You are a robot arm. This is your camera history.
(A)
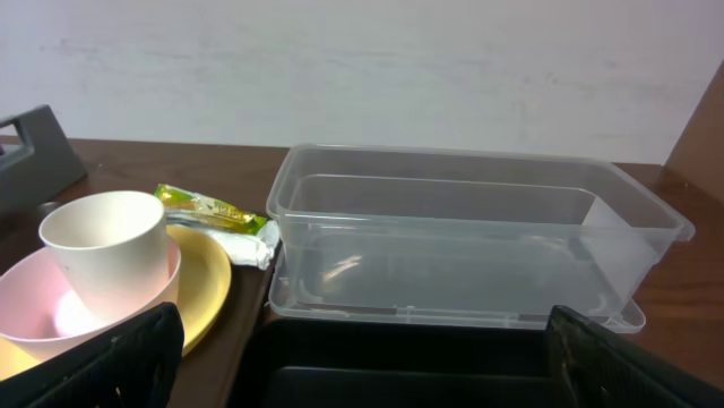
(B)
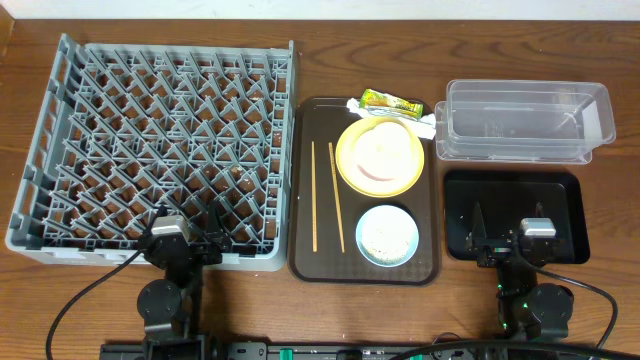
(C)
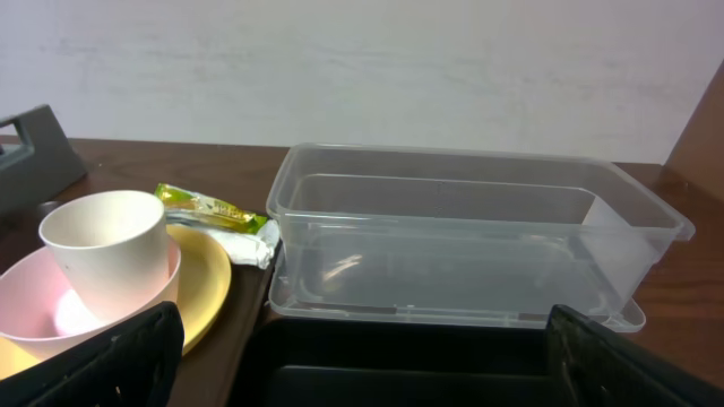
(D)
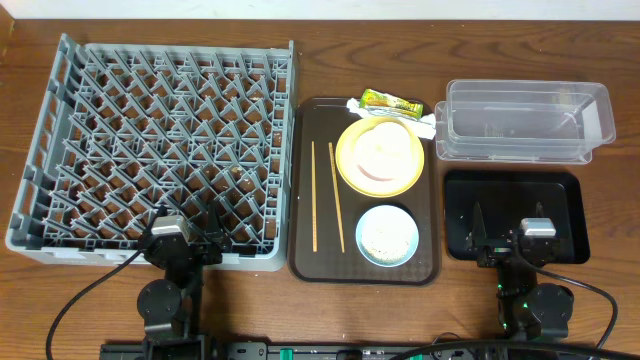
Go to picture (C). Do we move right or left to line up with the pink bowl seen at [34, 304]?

The pink bowl seen at [34, 304] lies to the gripper's left.

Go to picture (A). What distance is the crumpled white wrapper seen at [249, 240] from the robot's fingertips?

Distance from the fingertips to the crumpled white wrapper seen at [249, 240]: 27.1 centimeters.

